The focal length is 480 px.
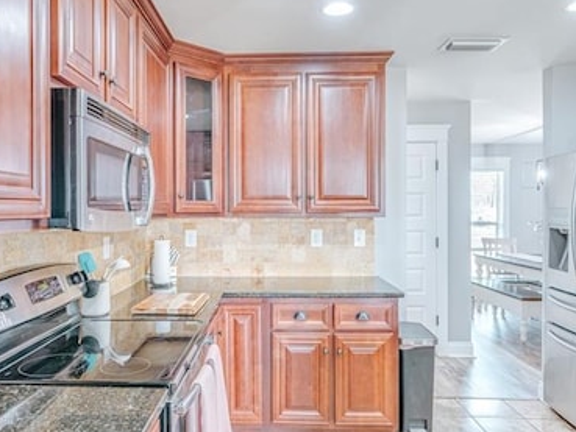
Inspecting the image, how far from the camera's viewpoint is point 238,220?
3.40 metres

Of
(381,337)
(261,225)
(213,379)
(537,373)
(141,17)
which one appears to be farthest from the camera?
(537,373)

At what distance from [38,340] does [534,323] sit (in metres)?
6.06

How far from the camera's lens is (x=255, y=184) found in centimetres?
315

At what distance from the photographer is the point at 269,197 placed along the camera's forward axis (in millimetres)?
3149

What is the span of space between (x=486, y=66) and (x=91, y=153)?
122 inches

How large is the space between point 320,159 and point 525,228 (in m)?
6.26

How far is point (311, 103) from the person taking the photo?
3.19 m

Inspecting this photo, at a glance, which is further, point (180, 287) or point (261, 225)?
point (261, 225)

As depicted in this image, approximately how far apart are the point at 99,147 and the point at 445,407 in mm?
3010

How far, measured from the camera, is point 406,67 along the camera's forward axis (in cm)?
359

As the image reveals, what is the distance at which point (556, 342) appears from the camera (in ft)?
10.9

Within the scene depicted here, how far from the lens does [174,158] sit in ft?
9.65

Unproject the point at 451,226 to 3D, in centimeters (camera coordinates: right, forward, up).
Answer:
(156, 476, -11)

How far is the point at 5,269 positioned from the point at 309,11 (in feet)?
6.15

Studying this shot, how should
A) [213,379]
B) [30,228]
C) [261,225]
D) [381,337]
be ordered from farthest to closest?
[261,225] > [381,337] > [213,379] > [30,228]

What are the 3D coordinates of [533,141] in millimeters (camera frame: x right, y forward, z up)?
(3879, 8020, 1185)

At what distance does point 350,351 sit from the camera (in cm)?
284

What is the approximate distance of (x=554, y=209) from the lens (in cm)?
340

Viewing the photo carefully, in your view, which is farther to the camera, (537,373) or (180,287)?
(537,373)

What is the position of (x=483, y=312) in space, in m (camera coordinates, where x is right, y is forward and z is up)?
(2.65, 6.79, -1.33)

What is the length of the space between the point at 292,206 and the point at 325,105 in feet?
2.29

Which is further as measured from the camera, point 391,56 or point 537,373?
point 537,373
